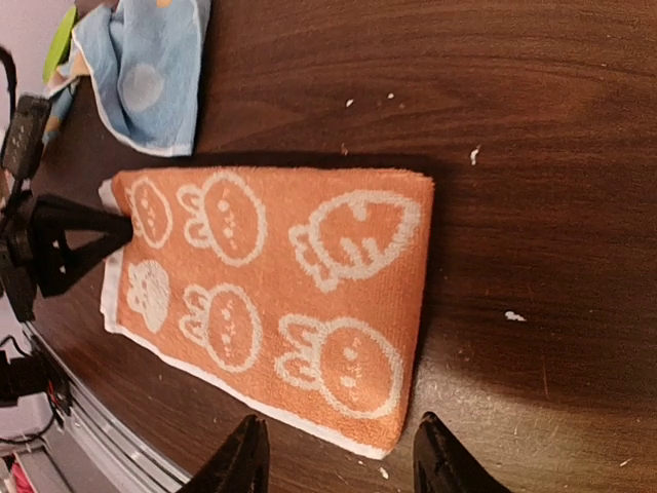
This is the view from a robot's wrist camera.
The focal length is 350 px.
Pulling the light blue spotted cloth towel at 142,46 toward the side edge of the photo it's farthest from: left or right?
Right
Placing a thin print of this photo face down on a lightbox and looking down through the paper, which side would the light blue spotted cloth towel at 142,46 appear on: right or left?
Right
